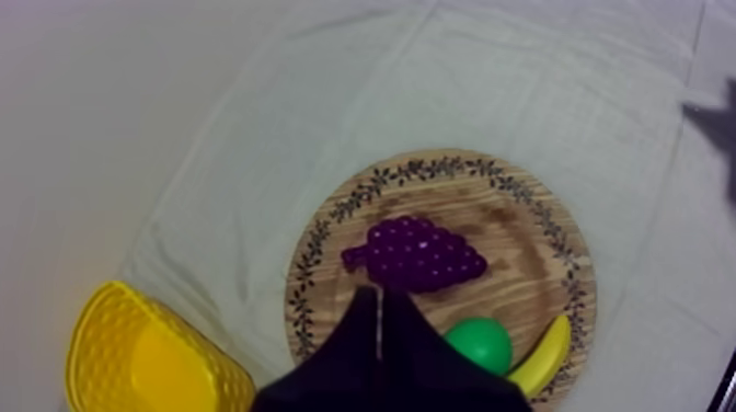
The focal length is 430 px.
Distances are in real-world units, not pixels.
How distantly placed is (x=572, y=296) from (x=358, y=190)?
25.3 cm

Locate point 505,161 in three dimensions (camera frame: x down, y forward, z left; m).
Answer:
(-0.050, 0.428, -0.145)

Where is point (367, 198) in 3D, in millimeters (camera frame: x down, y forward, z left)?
(-11, 460, 0)

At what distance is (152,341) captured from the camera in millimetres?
492

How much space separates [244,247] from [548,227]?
34.5 centimetres

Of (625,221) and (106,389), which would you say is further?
(106,389)

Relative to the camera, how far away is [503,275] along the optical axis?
411mm

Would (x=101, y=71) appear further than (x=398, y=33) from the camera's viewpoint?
No

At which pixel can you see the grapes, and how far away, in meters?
(416, 252), 0.390 meters

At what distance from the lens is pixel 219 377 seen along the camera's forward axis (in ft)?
1.178

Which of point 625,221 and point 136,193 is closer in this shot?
point 625,221

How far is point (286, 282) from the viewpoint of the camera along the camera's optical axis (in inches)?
18.06

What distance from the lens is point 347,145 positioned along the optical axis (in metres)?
0.495

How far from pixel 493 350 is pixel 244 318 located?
285mm

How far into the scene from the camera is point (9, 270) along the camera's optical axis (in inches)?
15.07

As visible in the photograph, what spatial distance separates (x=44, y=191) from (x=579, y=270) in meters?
0.602

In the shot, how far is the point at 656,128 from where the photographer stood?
401 mm

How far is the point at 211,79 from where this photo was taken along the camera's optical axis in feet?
1.771
